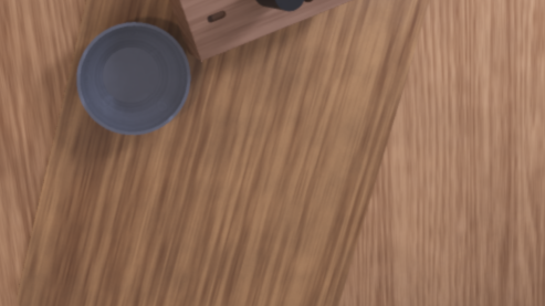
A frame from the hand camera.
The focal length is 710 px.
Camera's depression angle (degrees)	66
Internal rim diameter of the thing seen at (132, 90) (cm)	8
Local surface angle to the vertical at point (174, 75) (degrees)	44
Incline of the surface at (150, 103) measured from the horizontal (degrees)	41
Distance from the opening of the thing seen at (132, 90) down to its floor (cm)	2
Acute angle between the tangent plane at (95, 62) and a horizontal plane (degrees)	44
